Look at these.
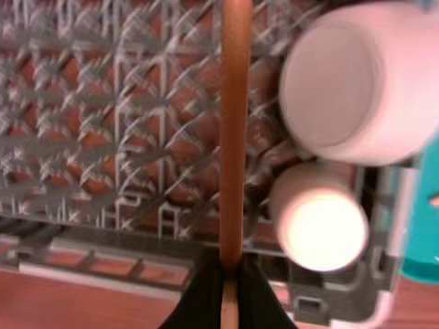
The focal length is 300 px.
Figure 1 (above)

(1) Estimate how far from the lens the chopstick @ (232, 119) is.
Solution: Approx. 0.077 m.
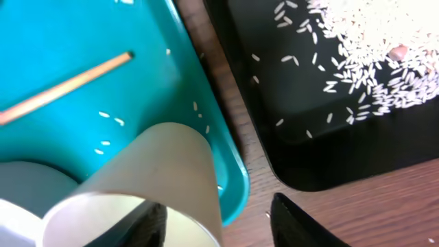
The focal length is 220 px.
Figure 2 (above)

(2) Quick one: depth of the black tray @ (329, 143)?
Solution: Approx. 0.155 m.
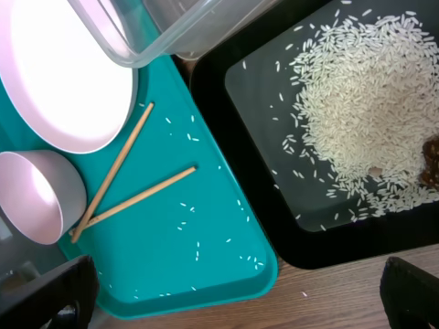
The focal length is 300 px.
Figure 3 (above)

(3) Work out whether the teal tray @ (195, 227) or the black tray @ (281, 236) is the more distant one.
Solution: The teal tray.
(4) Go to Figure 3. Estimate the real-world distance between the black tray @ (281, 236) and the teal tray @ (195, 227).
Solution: Approx. 0.098 m.
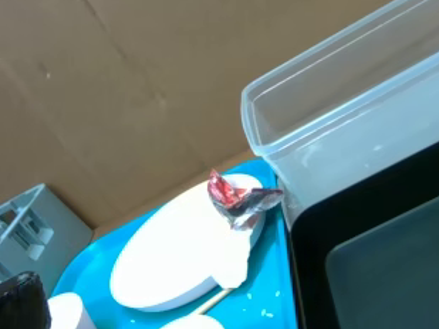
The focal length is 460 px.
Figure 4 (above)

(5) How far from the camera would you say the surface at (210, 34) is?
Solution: Approx. 0.576 m.
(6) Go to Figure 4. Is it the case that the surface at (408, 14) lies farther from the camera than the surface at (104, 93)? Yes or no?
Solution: No.
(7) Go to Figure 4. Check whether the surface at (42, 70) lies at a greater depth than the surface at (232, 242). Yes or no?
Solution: Yes.
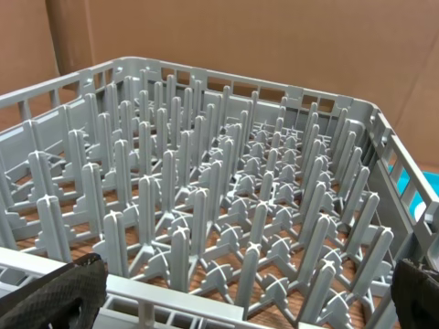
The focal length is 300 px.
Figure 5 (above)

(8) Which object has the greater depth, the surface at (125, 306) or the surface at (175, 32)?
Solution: The surface at (175, 32).
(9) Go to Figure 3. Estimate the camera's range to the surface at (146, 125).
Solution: Approx. 0.304 m.
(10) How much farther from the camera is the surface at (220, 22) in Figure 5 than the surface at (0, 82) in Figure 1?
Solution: 0.216 m.
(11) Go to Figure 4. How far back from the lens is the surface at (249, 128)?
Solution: Approx. 0.414 m.
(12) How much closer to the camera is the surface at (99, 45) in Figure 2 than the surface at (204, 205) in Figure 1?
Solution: 0.192 m.
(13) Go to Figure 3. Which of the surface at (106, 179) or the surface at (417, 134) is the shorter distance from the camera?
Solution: The surface at (417, 134).
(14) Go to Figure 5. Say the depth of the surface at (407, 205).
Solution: Approx. 0.314 m.
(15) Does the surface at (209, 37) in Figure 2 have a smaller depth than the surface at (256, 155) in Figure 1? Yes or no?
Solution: Yes.
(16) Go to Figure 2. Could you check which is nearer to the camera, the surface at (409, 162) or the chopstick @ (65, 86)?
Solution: The surface at (409, 162).
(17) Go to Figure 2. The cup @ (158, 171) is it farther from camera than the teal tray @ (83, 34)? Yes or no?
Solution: No.
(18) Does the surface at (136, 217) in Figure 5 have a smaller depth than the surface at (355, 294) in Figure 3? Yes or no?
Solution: No.
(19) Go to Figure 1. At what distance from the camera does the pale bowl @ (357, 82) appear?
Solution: Approx. 0.174 m.
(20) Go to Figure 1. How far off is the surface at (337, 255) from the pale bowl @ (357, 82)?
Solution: Approx. 0.111 m.
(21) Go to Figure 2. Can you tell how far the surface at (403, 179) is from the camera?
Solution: Approx. 0.172 m.
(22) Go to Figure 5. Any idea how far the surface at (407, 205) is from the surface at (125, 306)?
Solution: Approx. 0.302 m.
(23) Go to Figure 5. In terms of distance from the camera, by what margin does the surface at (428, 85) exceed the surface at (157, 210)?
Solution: Approx. 0.138 m.
